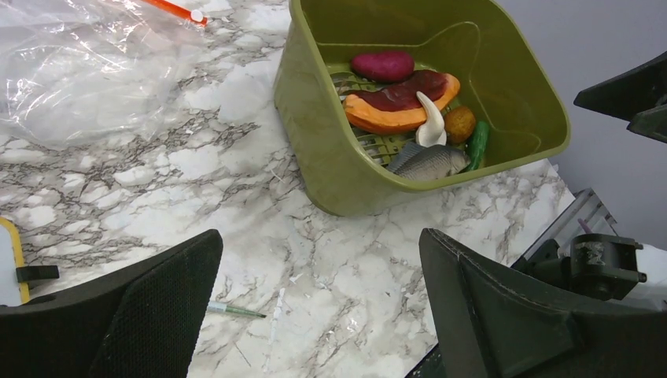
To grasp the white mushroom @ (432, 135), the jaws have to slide right.
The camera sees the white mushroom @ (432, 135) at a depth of 52.4cm.
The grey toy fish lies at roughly 48.7cm from the camera.
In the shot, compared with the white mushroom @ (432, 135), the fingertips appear lower.
